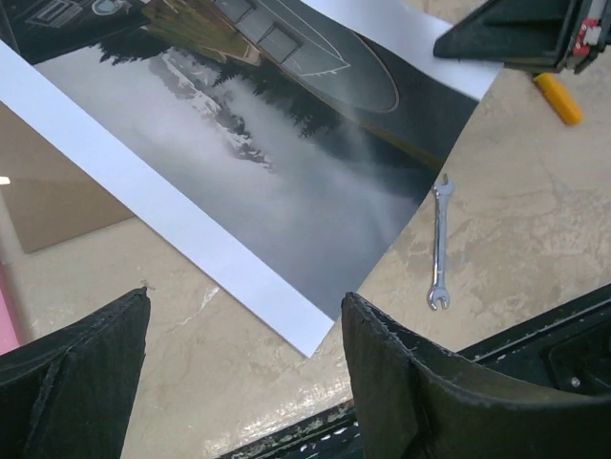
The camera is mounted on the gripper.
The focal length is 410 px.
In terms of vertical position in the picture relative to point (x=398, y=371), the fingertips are further up.
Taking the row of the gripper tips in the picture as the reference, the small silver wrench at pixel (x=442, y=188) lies above it.
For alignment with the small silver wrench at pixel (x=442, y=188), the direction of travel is right.
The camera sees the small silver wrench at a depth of 40.9 cm.
